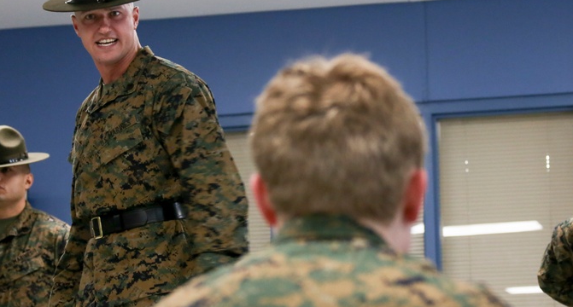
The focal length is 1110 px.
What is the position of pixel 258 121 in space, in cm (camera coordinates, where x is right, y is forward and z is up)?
(-3, 127, 4)

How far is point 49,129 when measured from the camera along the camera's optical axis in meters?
7.88

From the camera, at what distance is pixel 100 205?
2.93m

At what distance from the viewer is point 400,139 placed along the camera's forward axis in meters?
1.22

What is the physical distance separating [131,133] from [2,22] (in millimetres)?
5315

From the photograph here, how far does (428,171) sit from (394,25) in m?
1.04

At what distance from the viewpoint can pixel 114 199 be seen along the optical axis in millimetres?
2896

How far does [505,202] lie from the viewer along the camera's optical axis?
23.6ft

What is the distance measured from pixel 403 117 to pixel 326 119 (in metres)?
0.09

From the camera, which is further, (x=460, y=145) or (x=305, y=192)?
(x=460, y=145)

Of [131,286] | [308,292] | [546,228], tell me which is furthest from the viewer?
[546,228]

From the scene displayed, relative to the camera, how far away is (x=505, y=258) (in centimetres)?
715

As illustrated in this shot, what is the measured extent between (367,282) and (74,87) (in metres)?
6.95

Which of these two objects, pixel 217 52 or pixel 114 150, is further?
pixel 217 52

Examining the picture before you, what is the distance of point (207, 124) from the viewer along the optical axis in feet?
9.17

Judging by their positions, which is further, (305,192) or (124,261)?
(124,261)

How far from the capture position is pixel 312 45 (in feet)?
24.5

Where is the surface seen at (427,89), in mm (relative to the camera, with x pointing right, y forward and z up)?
(932, 7316, 427)

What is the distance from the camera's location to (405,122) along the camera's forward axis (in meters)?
1.23

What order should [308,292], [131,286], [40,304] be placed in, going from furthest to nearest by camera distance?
1. [40,304]
2. [131,286]
3. [308,292]

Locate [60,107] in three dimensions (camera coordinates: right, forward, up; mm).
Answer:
(-1593, 7884, 322)

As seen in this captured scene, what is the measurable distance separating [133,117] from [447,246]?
15.3 ft

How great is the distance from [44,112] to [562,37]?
3.61 metres
